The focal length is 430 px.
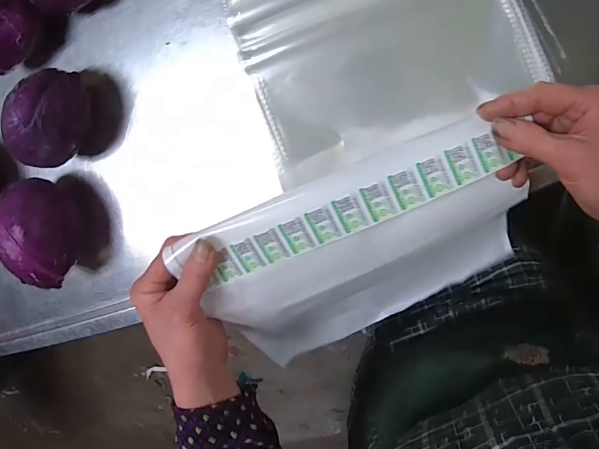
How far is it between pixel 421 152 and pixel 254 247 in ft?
0.431

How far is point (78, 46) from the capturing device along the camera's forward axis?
45.4cm

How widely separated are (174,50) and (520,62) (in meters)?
0.358

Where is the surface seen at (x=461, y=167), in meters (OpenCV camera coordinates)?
(0.104, -0.036, 0.259)

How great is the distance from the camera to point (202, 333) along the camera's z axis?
309 mm

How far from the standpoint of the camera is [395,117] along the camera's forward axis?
1.179ft

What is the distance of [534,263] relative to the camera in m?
0.532

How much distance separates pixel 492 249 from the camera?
1.346ft

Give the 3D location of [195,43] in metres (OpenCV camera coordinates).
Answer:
(-0.118, -0.188, 0.420)

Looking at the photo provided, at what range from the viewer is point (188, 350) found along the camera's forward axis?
11.83 inches

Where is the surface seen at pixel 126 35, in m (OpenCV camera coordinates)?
(-0.215, -0.212, 0.441)

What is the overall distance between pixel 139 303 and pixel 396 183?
21.4cm

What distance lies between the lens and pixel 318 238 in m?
0.291

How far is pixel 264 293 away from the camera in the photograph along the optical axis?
1.059ft

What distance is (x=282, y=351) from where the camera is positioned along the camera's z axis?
1.444ft
